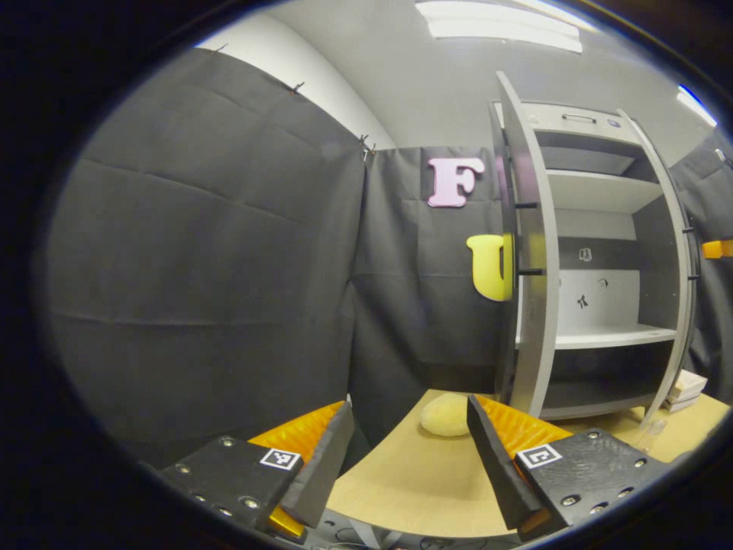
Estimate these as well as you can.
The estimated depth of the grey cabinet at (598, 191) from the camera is 0.429 m.
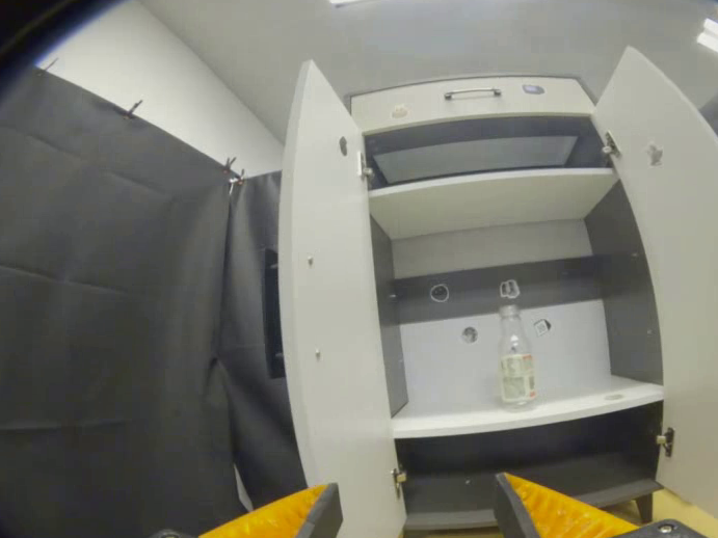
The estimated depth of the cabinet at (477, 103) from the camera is 0.614 m.
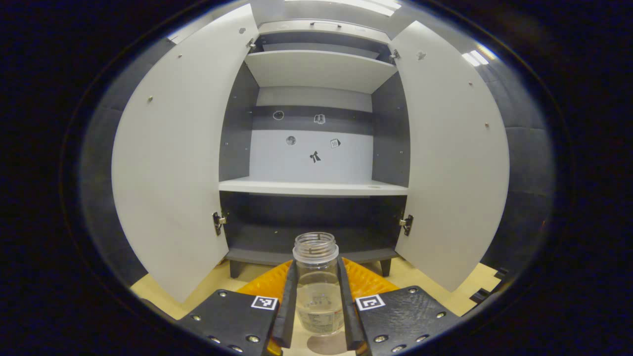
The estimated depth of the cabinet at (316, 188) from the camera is 0.348 m.
